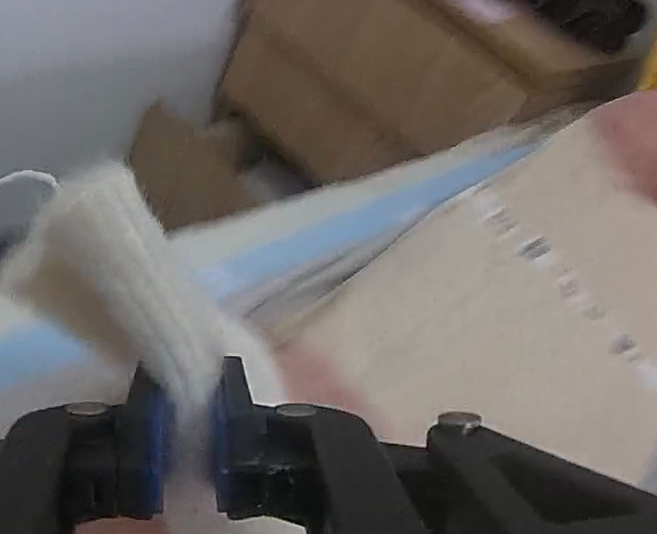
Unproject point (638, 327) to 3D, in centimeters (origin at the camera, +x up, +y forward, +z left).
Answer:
(-4.4, 48.4, -21.5)

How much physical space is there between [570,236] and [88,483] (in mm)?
479

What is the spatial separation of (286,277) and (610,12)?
0.657 metres

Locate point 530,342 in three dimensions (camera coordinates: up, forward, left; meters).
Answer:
(-0.044, 0.418, -0.116)

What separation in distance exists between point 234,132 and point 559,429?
80.5 centimetres

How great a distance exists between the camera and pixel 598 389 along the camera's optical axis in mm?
419

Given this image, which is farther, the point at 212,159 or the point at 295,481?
the point at 212,159

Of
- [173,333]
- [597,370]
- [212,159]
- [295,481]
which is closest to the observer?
[295,481]

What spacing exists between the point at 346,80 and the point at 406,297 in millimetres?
568

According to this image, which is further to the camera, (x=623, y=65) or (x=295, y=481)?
(x=623, y=65)

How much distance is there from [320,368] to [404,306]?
2.81 inches

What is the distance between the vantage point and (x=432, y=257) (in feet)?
1.414

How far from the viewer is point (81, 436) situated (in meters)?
0.101

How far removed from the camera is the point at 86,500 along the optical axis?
0.096 m

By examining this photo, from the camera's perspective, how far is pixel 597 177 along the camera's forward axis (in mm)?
605

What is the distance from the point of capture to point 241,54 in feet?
3.316

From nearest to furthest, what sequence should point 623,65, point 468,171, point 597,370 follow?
point 597,370 < point 468,171 < point 623,65

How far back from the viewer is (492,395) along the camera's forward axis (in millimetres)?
373

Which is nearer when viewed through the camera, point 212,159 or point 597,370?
point 597,370

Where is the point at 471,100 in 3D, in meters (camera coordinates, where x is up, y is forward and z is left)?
(0.184, 0.829, -0.166)

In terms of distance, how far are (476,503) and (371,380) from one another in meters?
0.259

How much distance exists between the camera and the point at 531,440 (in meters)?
0.362

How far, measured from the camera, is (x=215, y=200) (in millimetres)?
1053
